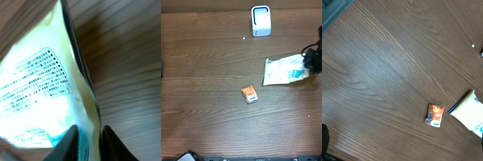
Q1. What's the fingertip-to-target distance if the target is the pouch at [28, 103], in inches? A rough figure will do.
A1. About 4 inches straight-line.

